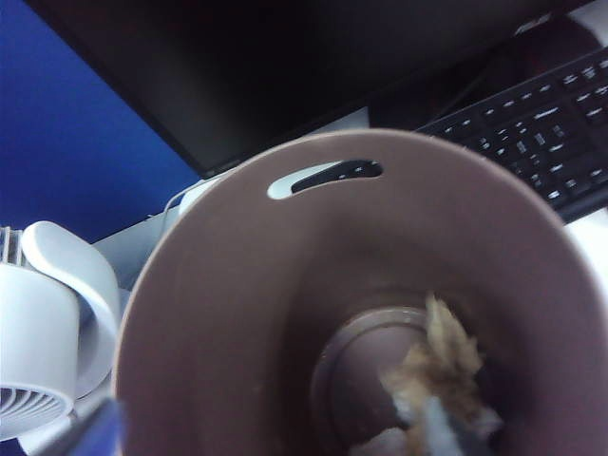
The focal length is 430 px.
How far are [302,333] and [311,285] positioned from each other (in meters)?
0.05

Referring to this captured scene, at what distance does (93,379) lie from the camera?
0.47 m

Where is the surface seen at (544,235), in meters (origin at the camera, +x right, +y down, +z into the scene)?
(0.096, 0.002, 0.178)

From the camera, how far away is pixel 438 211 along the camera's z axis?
24.1cm

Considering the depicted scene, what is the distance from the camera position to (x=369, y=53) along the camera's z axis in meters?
0.33

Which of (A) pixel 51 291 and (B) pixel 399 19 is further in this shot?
(A) pixel 51 291

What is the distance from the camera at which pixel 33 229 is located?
37.6 centimetres

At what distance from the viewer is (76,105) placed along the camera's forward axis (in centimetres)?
45.0

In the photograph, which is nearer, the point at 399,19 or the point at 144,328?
the point at 144,328

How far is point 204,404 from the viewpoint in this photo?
25.0cm

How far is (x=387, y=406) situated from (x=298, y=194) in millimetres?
216

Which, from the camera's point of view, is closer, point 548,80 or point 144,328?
point 144,328

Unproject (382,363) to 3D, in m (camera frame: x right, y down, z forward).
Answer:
(0.062, 0.118, 0.380)

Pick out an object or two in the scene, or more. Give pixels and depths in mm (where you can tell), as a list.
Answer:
- white fan [37,352]: 344 mm
- trash can [237,313]: 288 mm
- tan-brown paper ball [439,366]

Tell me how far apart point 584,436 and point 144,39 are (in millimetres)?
298

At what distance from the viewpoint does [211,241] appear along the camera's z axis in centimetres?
24.5

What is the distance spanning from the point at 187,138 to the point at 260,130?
2.34 inches

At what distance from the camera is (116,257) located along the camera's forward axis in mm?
625
